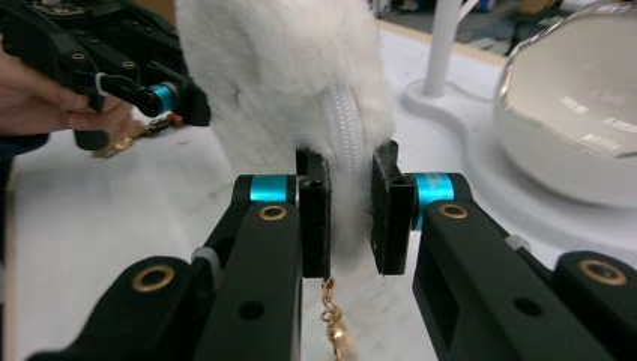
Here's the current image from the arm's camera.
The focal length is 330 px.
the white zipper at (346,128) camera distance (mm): 101
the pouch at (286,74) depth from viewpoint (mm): 98
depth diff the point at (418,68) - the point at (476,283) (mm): 353
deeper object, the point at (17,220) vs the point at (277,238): point at (17,220)
